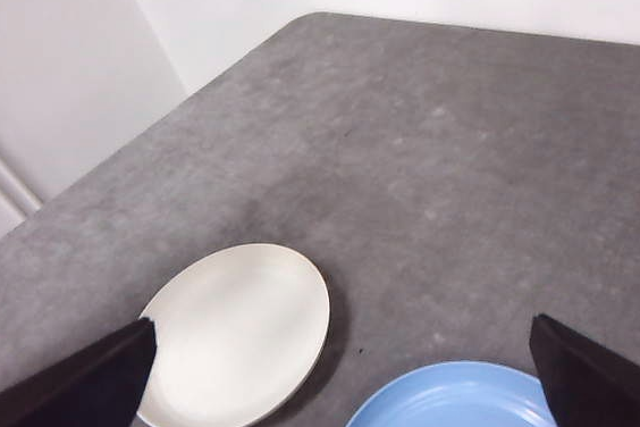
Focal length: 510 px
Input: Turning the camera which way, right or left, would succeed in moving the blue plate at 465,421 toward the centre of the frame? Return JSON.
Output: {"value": "right"}
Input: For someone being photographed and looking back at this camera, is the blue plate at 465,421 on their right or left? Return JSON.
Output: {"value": "left"}
